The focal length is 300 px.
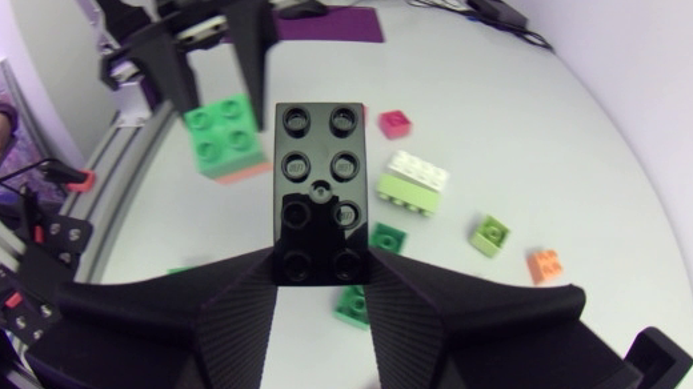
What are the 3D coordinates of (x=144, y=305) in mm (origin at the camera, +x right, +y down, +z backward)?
(-32, 19, -39)

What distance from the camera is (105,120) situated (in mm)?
1113

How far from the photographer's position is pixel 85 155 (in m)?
1.016

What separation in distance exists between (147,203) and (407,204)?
11.61 inches

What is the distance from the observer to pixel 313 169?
104 mm

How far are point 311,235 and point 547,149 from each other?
0.448 meters

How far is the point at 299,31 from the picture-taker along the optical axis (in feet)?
1.945

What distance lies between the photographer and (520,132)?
0.416m

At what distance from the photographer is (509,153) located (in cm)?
38.3

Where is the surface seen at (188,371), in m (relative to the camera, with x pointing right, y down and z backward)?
(-0.023, 0.027, -0.035)

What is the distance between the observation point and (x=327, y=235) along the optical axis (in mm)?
104

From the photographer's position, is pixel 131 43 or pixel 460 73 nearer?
pixel 131 43

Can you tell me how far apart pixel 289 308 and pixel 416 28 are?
0.671 metres

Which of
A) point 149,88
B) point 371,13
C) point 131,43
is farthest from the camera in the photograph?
point 371,13

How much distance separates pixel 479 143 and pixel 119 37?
1.625ft

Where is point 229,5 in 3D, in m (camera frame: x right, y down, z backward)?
(-0.066, -0.108, -0.141)

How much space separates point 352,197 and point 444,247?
8.49 inches

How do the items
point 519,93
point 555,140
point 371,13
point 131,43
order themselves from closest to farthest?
point 131,43 < point 555,140 < point 519,93 < point 371,13

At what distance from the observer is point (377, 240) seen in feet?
0.910

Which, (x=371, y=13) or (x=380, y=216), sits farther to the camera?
(x=371, y=13)

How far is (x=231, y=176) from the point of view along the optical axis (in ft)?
0.485

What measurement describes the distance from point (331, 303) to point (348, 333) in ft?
0.104

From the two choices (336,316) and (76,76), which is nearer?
(336,316)
